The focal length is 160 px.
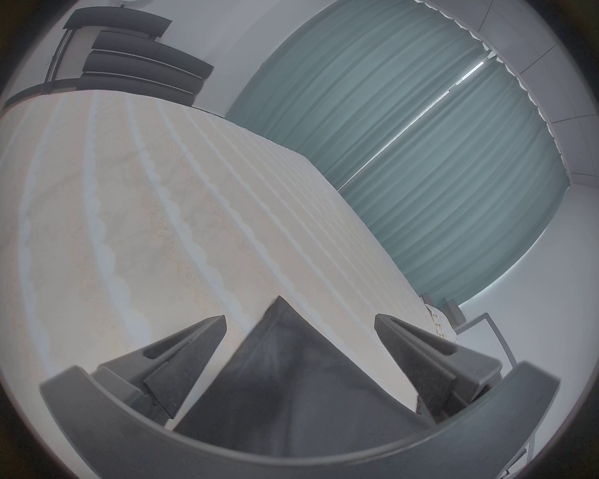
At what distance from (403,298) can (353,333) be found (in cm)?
55.8

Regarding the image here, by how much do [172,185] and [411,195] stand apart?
147.8cm

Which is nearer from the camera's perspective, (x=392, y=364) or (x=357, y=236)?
(x=392, y=364)

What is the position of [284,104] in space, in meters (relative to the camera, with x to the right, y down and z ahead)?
(-0.140, -1.327, 1.311)

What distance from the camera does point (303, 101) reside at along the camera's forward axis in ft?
4.049

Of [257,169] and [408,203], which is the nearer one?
[257,169]

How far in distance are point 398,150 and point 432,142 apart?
303mm

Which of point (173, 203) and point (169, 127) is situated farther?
point (169, 127)

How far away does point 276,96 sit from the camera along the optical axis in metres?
1.306

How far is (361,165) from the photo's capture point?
122.8 cm

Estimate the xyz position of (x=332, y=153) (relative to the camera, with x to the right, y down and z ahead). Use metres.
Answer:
(0.297, -0.746, 1.292)

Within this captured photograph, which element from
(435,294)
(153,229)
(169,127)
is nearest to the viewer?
(153,229)

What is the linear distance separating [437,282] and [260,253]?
1.751m

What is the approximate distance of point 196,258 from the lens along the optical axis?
138 mm

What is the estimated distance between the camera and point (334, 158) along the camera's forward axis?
130.0cm

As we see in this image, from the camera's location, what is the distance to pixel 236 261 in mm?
171

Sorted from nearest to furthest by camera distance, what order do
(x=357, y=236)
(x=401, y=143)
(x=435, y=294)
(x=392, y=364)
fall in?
(x=392, y=364), (x=357, y=236), (x=401, y=143), (x=435, y=294)

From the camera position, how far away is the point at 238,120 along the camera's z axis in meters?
1.548

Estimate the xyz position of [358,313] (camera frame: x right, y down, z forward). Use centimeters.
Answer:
(11.3, 14.1, 27.7)

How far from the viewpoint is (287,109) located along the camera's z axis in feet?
4.319

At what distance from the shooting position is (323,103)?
1178 millimetres

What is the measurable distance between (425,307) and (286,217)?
4.310 feet

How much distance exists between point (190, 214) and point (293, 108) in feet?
5.471
